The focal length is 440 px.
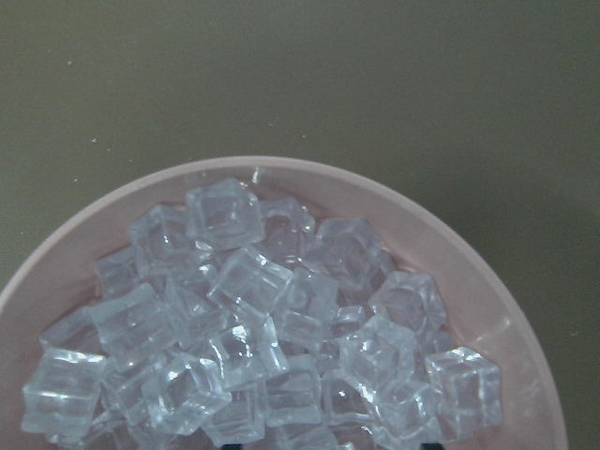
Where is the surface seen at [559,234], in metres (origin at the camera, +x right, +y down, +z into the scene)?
(0.139, 0.004, 0.234)

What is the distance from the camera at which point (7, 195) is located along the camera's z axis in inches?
9.98

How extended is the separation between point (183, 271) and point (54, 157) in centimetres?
14.0

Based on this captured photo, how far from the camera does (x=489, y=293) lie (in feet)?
0.468

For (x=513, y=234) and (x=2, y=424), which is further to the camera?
(x=513, y=234)

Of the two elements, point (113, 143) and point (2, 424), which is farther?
point (113, 143)

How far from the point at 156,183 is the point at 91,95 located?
14.4cm

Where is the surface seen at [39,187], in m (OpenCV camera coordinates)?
(-0.151, -0.024, 0.253)

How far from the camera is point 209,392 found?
17.4 centimetres

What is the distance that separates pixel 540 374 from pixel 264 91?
0.193 m

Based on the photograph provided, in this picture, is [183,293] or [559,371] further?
[559,371]

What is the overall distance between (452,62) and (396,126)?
48mm

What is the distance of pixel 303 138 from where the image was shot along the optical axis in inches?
9.69

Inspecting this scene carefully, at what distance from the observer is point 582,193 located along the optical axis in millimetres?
235

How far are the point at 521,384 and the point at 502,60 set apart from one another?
17.8 cm

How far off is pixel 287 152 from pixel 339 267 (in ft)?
0.307

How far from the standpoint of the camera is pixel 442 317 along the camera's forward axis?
18.0cm

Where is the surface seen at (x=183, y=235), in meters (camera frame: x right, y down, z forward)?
(-0.045, 0.003, 0.168)

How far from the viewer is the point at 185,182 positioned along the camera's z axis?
15.2 centimetres

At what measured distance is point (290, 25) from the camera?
0.250 meters

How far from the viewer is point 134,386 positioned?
0.171 m
